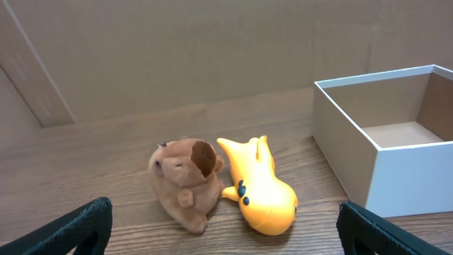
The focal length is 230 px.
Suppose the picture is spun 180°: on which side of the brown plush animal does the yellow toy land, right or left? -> Left.
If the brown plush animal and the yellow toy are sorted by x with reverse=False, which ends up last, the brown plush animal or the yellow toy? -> The yellow toy.
